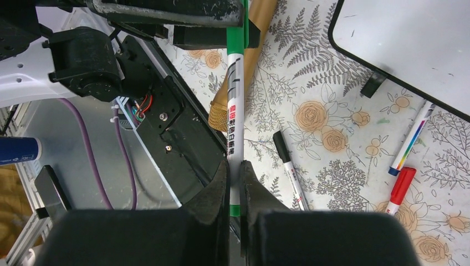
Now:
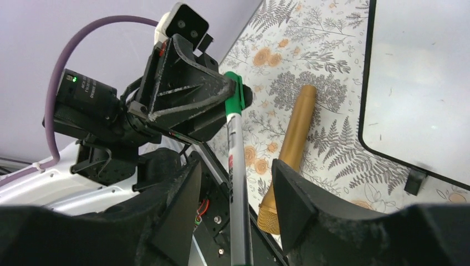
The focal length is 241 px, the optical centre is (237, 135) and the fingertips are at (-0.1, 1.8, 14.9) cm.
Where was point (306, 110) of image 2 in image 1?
out of view
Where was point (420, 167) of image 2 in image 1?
[383, 69]
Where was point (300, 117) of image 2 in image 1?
[263, 0]
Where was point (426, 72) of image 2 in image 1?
out of view
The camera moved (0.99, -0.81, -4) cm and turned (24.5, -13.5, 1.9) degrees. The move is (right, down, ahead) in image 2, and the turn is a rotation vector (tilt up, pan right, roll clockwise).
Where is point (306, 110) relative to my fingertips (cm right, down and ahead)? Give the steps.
In image 1: out of view, so can't triangulate
Depth: about 37.3 cm
Right of the camera = (x - centre x) * depth / focal length = (306 - 237) * 37.3 / 241 = 10.7 cm
Down from the camera = (y - centre y) * depth / focal length = (110 - 135) * 37.3 / 241 = -3.9 cm
From the fingertips = (right, down, depth) - fingertips = (10.7, -3.9, 37.3) - (-0.1, 1.8, 14.9) = (10.8, -5.7, 22.4) cm
Between the fingers? no
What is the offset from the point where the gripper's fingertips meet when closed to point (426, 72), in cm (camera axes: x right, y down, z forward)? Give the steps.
In image 1: out of view, so can't triangulate
Depth: about 20.9 cm
Right of the camera: about 16.7 cm
Down from the camera: about -5.5 cm
From the fingertips = (right, down, depth) - fingertips = (16.7, -5.5, 20.9) - (-0.1, 1.8, 14.9) = (16.8, -7.3, 6.0) cm
Between the fingers? no
